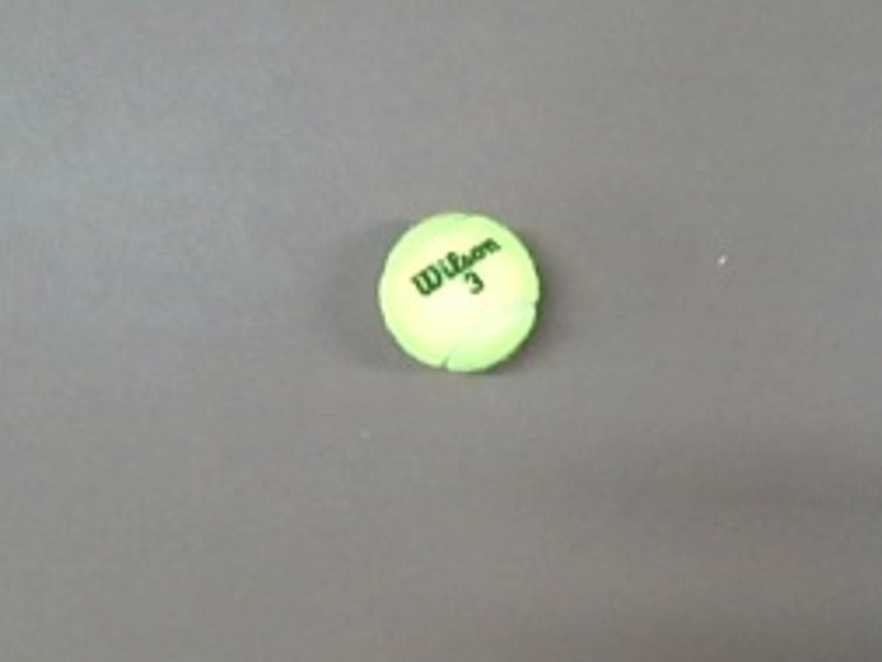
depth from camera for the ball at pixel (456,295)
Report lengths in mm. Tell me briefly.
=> The ball at pixel (456,295) lies at roughly 572 mm from the camera.
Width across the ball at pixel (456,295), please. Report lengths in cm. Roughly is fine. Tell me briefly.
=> The real-world width of the ball at pixel (456,295) is close to 7 cm.
